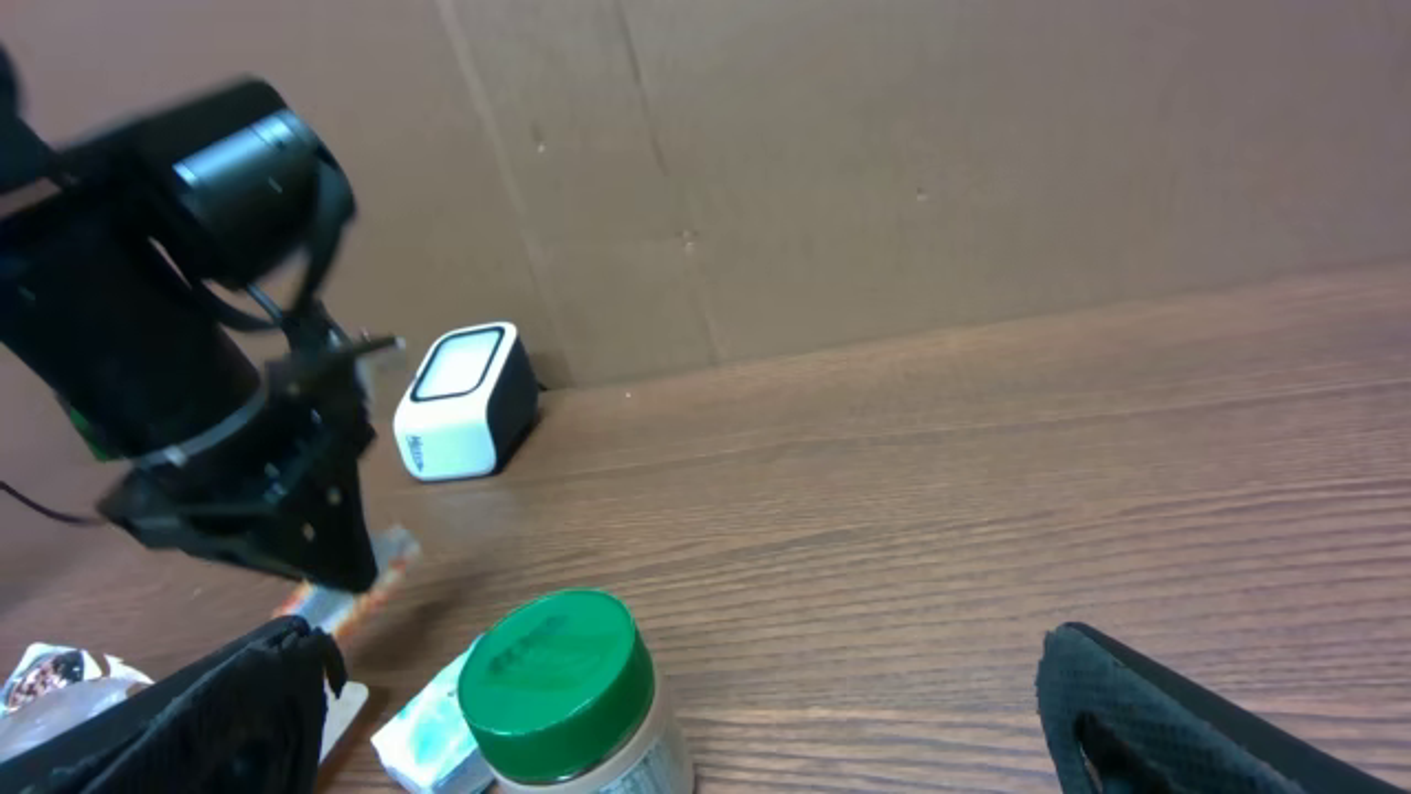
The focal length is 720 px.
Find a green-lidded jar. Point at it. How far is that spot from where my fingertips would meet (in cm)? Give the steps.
Where the fingertips would meet: at (697, 656), depth ≈ 9.5 cm
Green-lidded jar: at (565, 709), depth ≈ 22.7 cm
Ahead = object depth − fingertip depth = 22.7 − 9.5 = 13.2 cm
Right of the fingertips ≈ -4.2 cm
Down from the fingertips ≈ 6.6 cm
Distance = √(ahead² + right² + down²) = √(13.2² + (-4.2)² + 6.6²) = 15.3 cm
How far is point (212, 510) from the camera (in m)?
0.283
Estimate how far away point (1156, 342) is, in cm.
49.9
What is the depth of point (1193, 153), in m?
0.505
